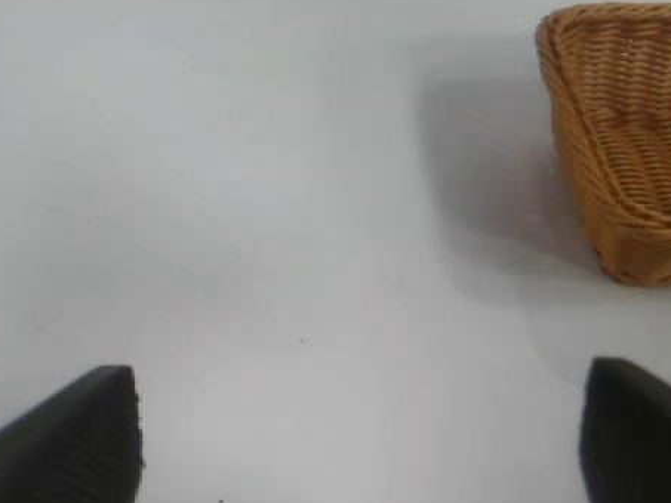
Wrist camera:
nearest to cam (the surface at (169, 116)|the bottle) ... Bottle not visible.
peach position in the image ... No peach visible.
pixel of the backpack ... Not found.
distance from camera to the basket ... 385 millimeters.
